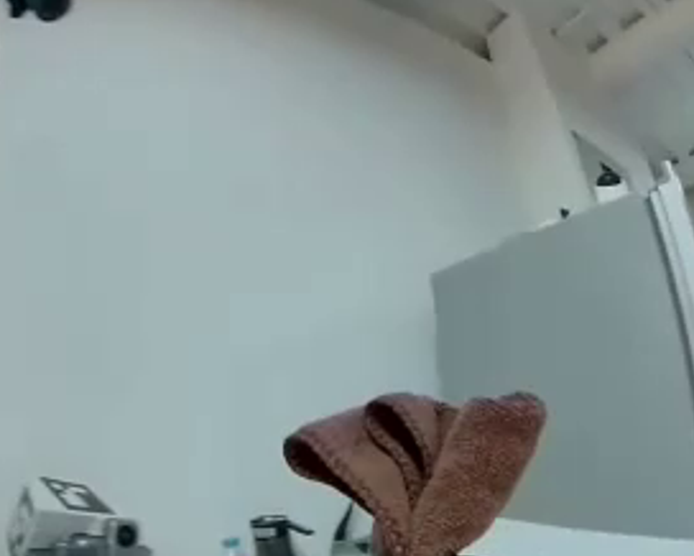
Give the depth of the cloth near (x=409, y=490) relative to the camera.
9.3 centimeters or so.
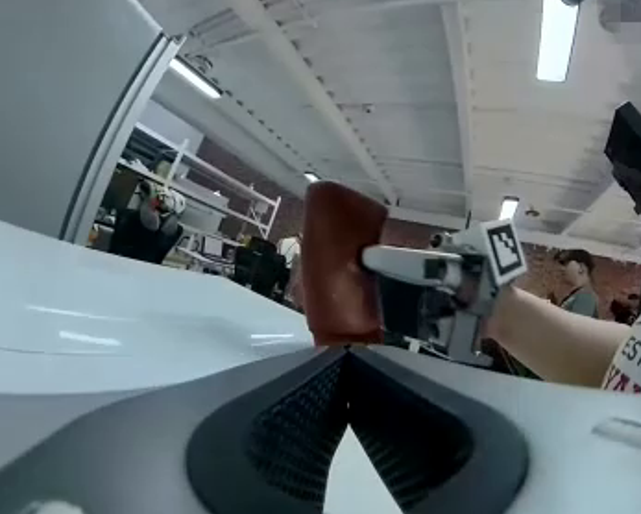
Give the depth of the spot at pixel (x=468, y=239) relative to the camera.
28.0 centimeters or so.
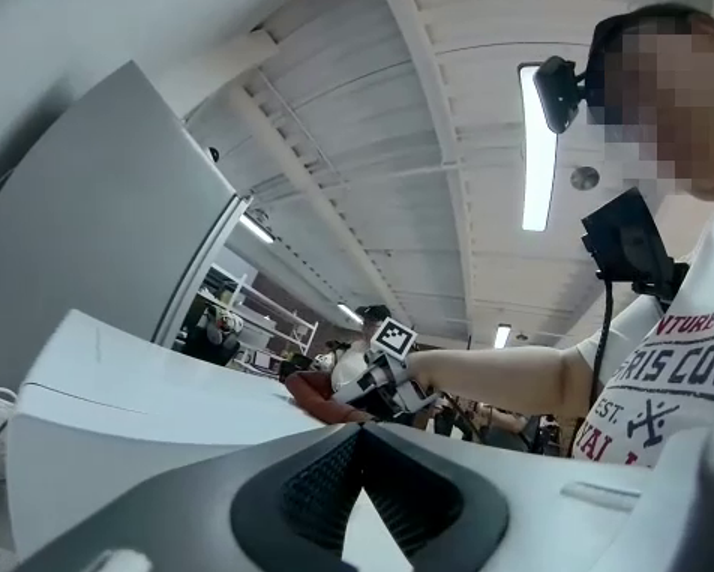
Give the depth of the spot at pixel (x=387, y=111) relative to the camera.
157.3 centimeters or so.
